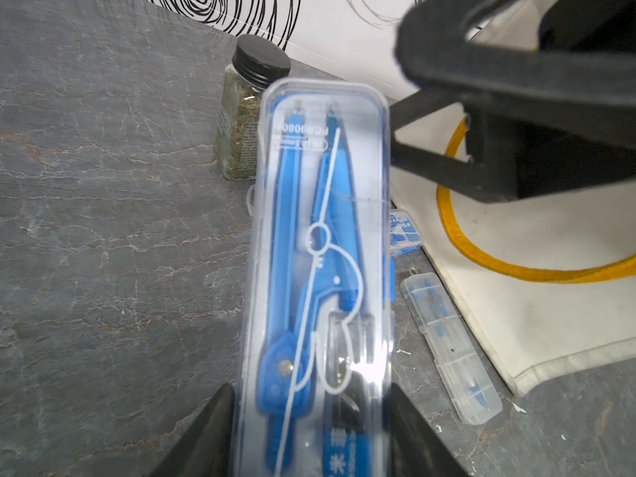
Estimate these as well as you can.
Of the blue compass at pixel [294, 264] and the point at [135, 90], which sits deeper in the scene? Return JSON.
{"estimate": "point at [135, 90]"}
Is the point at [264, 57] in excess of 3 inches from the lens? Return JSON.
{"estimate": true}
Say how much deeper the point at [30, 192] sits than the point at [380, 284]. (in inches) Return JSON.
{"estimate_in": 3.5}
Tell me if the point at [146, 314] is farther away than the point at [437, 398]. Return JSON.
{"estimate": false}
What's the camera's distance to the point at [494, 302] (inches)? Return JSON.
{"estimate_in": 11.9}
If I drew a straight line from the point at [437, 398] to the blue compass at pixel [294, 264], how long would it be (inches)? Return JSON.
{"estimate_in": 8.6}
